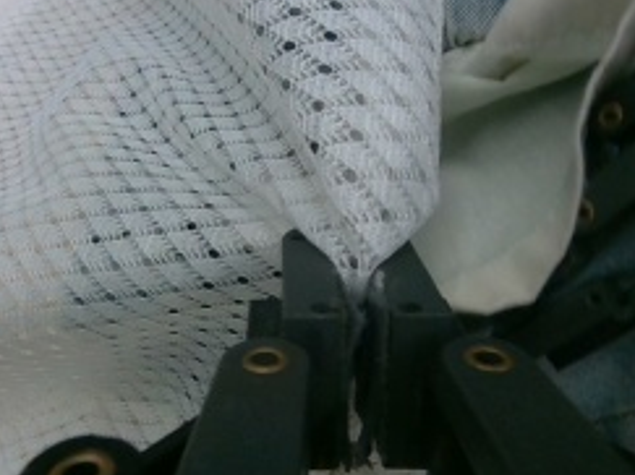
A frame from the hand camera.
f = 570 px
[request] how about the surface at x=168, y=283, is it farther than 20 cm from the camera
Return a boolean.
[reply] false
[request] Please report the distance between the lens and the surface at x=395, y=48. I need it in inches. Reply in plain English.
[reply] Seen from the camera, the surface at x=395, y=48 lies at a depth of 3.9 in.
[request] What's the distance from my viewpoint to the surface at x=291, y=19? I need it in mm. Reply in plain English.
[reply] The distance between the lens and the surface at x=291, y=19 is 99 mm.
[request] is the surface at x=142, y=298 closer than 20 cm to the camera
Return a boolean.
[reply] true
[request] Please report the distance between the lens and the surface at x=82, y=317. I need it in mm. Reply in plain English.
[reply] The surface at x=82, y=317 has a depth from the camera of 117 mm.
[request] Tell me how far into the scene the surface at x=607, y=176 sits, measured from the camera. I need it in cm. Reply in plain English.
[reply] The range from the camera to the surface at x=607, y=176 is 12.4 cm.
